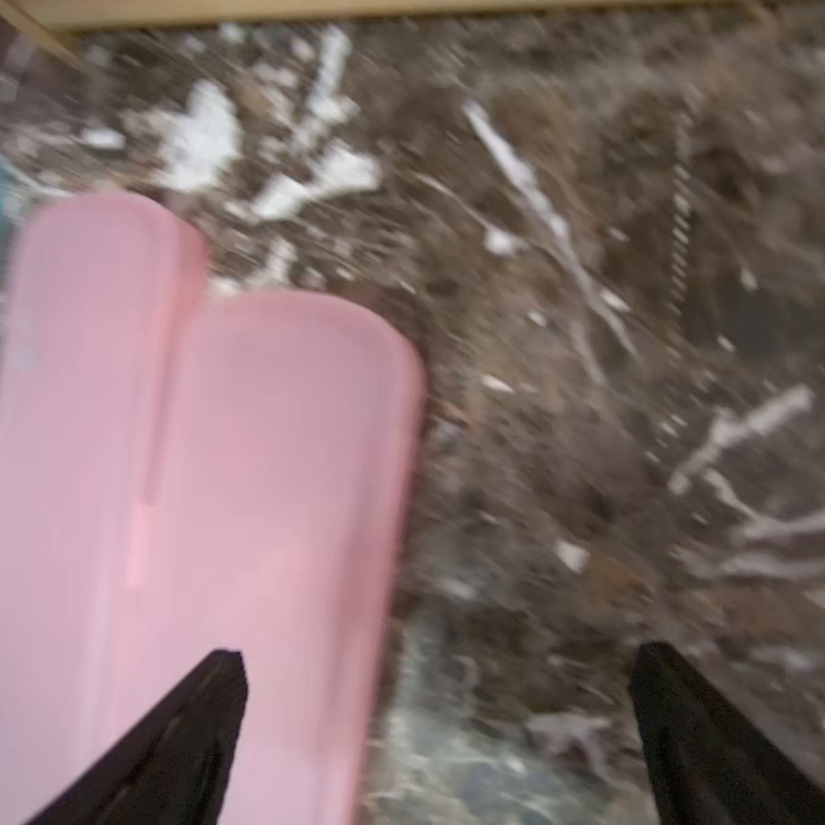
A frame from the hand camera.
Q1. The pink case at (203,442): nearer than 200 mm to the end effector's fingertips?
[A] No [B] Yes
A1. B

